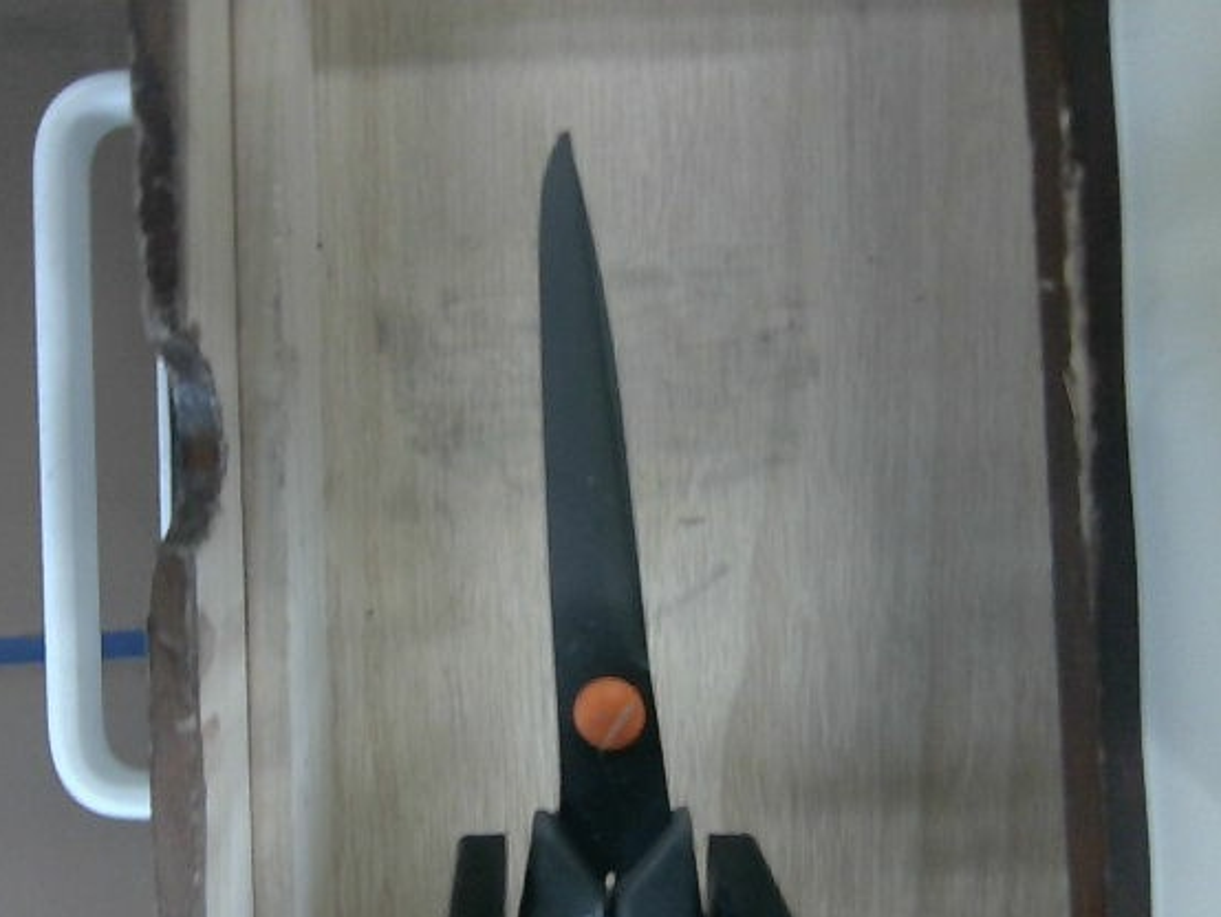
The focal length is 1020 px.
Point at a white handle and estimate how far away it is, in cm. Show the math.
Pixel: (91, 109)
Opposite edges: (80, 81), (99, 812)
Span in pixels = sqrt((99 - 80)^2 + (812 - 81)^2) = 731 px
Real span ≈ 16.5 cm
Depth = focal length * real span / span in pixels = 1020 * 16.5 / 731 = 23.0 cm
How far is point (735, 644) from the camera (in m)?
0.263
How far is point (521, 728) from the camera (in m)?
0.267
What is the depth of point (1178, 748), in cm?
17.3
